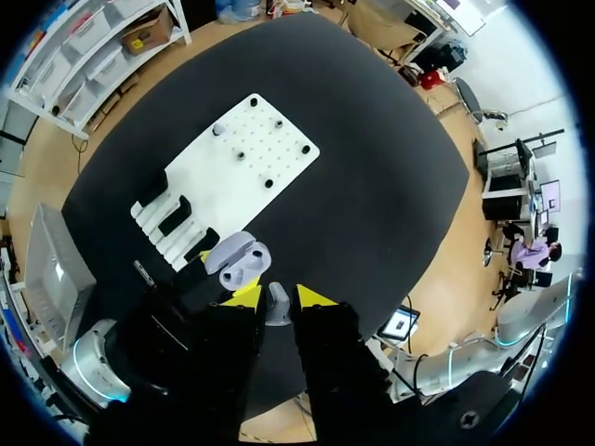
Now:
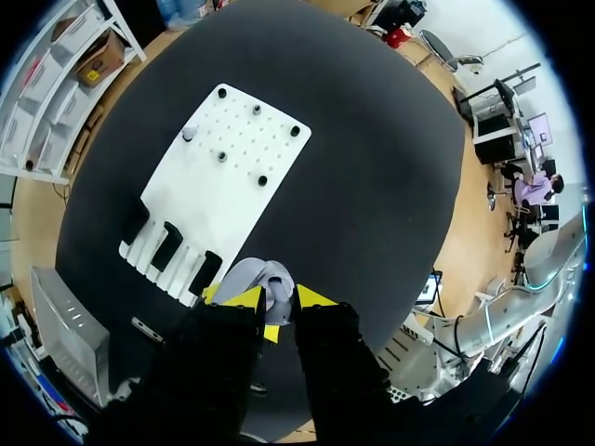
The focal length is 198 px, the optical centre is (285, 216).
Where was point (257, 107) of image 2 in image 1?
[280, 122]
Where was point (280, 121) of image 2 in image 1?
[296, 138]
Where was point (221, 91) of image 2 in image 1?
[253, 100]
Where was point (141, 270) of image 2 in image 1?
[146, 232]
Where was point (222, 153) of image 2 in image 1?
[242, 153]
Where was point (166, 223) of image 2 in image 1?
[182, 197]
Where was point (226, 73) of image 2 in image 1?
[260, 85]
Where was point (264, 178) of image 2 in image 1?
[270, 182]
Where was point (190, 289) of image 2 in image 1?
[185, 256]
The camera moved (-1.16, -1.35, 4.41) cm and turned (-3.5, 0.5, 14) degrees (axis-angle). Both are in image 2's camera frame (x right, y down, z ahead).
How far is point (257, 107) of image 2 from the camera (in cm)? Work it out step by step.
Match in image 1: (280, 122)
Lens distortion: too large to triangulate
Depth ≈ 23.2 cm
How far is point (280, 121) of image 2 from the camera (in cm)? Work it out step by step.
Match in image 1: (296, 138)
Lens distortion: too large to triangulate
Depth ≈ 24.5 cm
